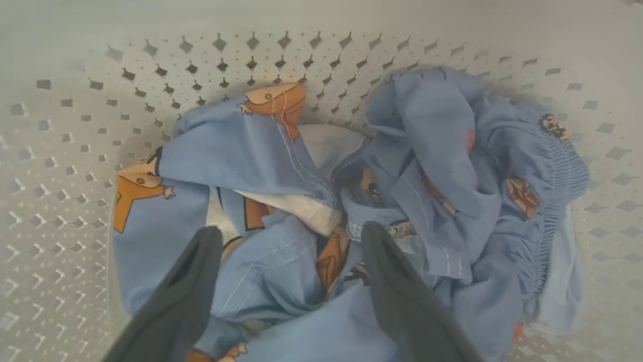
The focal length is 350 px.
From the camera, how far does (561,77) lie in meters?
0.149

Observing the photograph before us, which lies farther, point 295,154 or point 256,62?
point 295,154

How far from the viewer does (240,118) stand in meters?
0.159

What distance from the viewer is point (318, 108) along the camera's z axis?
6.60 inches

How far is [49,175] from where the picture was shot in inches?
5.03

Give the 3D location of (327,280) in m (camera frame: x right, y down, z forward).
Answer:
(0.002, 0.043, 0.155)

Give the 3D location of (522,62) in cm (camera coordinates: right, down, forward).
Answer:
(8.1, -4.8, 14.5)

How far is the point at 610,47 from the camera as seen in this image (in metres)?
0.131

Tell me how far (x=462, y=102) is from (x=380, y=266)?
102mm

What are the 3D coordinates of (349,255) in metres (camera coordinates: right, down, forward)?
(0.012, 0.033, 0.160)

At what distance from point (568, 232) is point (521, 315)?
0.158 ft

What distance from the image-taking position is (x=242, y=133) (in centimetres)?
15.9

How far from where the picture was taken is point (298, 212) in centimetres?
16.0

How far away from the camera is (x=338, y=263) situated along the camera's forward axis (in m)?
0.158

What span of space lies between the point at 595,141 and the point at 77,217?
232mm

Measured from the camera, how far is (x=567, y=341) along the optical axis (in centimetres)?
18.9

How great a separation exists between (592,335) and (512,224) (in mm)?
72

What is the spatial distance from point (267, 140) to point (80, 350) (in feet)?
0.412
